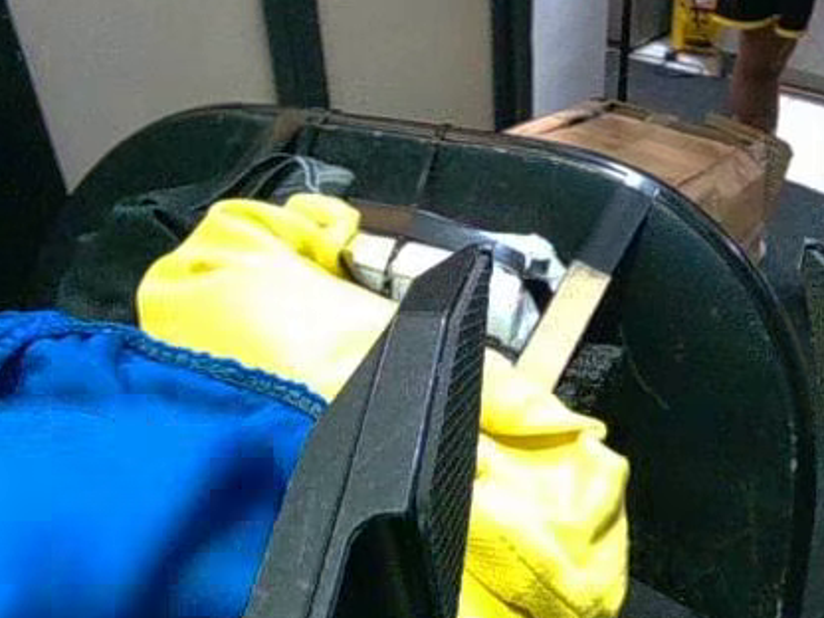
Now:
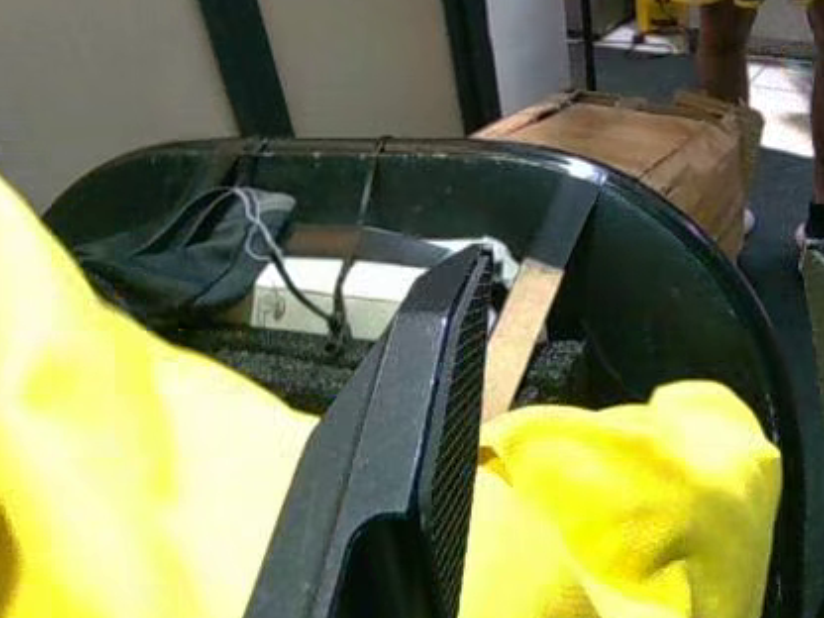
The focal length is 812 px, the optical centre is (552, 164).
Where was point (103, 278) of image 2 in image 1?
[166, 226]
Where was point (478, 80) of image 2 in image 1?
[515, 78]
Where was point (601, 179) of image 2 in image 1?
[654, 192]
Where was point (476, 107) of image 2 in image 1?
[509, 105]
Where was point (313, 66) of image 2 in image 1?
[358, 44]
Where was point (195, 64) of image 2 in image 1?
[245, 29]
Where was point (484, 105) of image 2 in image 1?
[517, 104]
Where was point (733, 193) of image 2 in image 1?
[754, 221]
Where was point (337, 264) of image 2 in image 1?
[390, 242]
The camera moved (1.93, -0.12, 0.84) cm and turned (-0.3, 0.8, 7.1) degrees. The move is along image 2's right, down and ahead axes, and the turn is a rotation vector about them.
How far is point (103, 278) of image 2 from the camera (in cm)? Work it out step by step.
Same point in image 1: (166, 226)
Lens distortion: small
Corrected for the turn = (166, 226) rotated by (0.3, -0.8, -7.1) degrees = (163, 270)
Disparity in x = 163 - 103 = 60 px
Pixels from centre = 163 - 552 = -389 px
Depth = (focal length × move right - pixels from centre × move ahead) / disparity = (812 × 1.93 - (-389) × 0.84) / 60 = (1567.16 - (-326.76)) / 60 = 1893.92 / 60 = 31.6 cm
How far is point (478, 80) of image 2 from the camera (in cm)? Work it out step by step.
Same point in image 1: (515, 78)
Lens distortion: small
Corrected for the turn = (515, 78) rotated by (0.3, -0.8, -7.1) degrees = (493, 80)
Disparity in x = 493 - 478 = 15 px
Pixels from centre = 493 - 552 = -59 px
Depth = (focal length × move right - pixels from centre × move ahead) / disparity = (812 × 1.93 - (-59) × 0.84) / 15 = (1567.16 - (-49.56)) / 15 = 1616.72 / 15 = 107.8 cm
